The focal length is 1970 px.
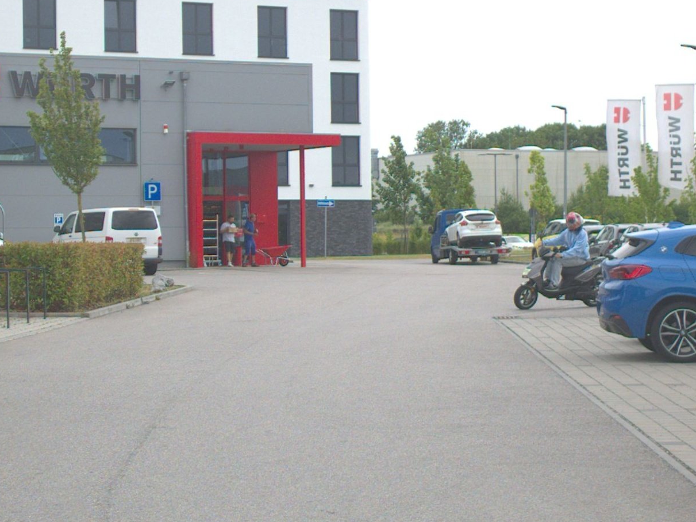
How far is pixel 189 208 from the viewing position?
2498 inches

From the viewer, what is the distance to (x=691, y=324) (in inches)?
865

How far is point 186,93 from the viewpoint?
63356 millimetres

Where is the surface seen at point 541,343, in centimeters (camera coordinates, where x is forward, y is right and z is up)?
(2535, 248, -105)

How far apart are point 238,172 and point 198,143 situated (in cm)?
533

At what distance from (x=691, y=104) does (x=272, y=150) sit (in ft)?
52.4

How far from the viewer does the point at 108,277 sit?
33114 mm

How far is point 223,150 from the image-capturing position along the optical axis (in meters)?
68.3

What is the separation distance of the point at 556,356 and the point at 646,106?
58007 millimetres

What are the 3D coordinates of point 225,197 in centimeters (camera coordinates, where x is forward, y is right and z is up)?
(6845, -425, 221)

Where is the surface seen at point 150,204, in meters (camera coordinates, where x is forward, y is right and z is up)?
(56.99, -5.73, 1.62)

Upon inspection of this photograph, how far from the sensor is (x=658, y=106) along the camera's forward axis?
80094 mm

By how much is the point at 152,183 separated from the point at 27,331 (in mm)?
36759

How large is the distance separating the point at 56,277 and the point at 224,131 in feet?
105

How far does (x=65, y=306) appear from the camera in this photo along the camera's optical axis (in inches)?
1231

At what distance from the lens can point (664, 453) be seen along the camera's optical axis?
544 inches

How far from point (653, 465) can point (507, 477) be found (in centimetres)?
123

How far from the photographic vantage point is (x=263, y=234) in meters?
66.2
